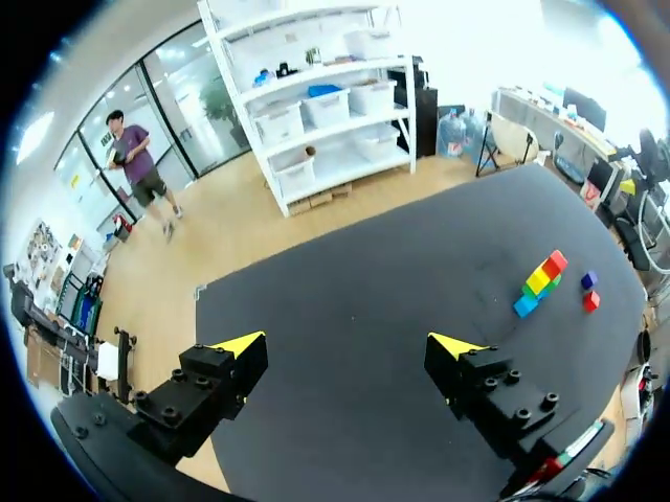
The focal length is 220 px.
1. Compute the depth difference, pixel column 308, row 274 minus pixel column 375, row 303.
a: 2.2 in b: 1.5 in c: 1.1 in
a: 2.2 in
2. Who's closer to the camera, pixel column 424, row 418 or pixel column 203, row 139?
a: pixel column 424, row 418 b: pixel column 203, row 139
a: pixel column 424, row 418
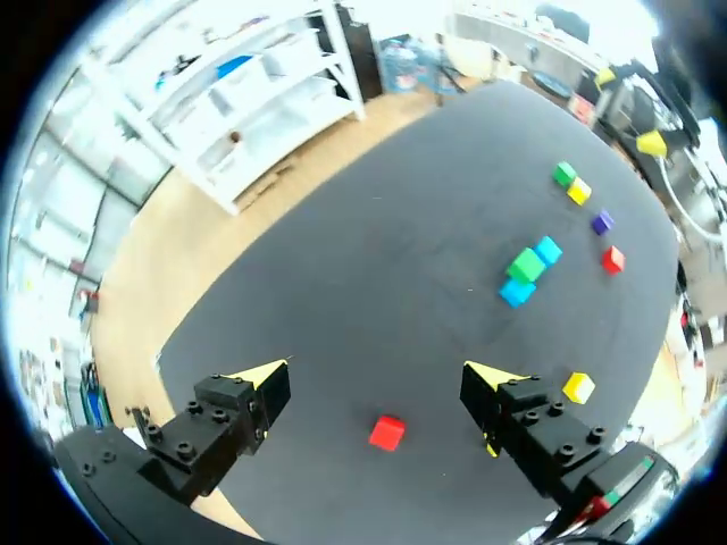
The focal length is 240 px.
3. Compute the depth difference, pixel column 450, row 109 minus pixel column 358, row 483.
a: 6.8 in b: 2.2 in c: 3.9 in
a: 6.8 in
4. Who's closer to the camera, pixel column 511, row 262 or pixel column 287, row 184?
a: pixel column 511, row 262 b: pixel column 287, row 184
a: pixel column 511, row 262
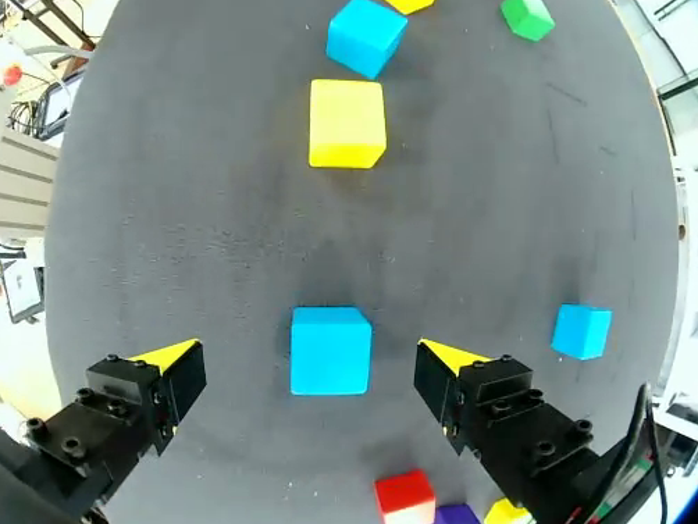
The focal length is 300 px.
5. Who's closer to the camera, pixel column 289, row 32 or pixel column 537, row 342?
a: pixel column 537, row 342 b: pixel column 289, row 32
b: pixel column 289, row 32
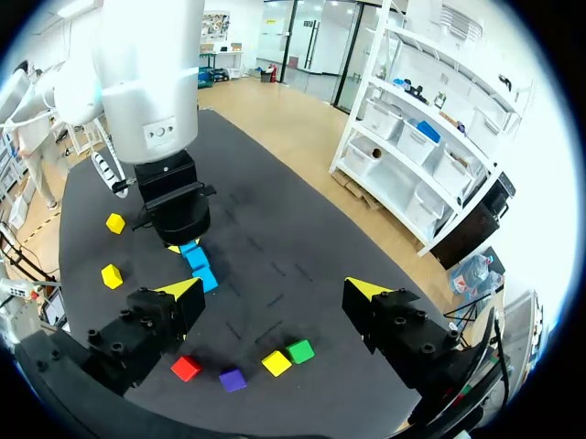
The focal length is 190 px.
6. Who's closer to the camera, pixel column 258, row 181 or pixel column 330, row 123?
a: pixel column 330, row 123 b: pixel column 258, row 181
b: pixel column 258, row 181
